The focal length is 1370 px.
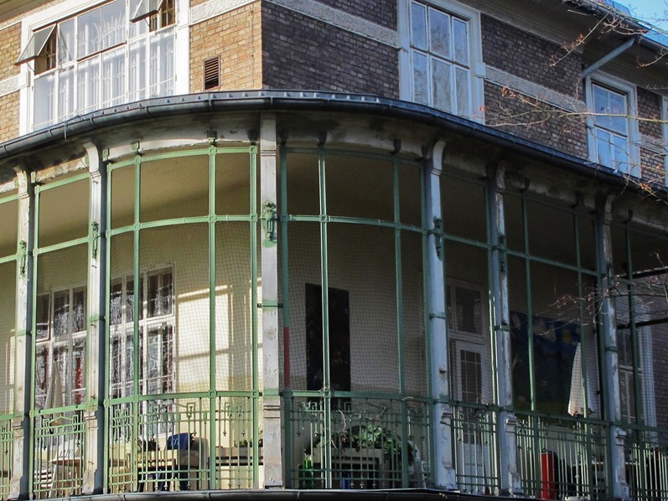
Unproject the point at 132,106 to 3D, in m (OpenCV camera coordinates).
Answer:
(-1.90, -1.36, 12.80)

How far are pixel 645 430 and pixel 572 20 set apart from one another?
20.2ft

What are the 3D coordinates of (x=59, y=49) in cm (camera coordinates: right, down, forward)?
(-338, -249, 1673)

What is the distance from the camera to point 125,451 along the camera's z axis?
1295 centimetres

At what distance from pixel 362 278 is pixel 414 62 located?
8.87ft

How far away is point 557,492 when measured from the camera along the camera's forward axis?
14.1 m

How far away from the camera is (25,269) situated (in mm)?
13808

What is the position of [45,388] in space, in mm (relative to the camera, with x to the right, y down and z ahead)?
(-3673, 1758, 17182)

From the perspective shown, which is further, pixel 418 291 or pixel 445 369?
pixel 418 291

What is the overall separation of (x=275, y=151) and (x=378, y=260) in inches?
134

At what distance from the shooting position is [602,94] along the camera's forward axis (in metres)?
20.1

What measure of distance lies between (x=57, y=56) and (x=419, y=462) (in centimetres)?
721

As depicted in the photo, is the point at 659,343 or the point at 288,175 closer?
the point at 288,175

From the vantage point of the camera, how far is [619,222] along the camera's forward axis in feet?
53.1

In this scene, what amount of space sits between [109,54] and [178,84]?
51.9 inches

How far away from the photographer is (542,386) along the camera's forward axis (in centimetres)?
1830

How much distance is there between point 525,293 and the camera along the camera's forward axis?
57.2 feet

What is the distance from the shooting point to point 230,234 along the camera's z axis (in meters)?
15.0

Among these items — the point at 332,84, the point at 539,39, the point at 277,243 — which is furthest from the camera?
the point at 539,39

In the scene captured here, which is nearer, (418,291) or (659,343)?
(418,291)

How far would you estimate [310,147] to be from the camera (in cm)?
1298

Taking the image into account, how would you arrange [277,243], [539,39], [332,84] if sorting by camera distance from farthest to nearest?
[539,39] > [332,84] > [277,243]

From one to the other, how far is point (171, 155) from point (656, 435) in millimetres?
7919
